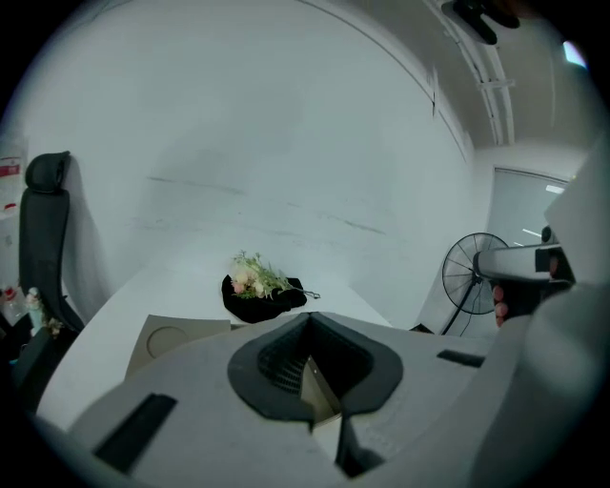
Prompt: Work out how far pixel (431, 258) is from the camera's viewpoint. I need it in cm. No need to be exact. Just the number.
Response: 107

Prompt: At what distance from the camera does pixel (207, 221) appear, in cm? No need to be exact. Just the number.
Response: 42

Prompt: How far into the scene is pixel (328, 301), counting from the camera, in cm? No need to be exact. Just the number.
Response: 55

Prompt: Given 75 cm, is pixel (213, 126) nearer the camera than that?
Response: Yes

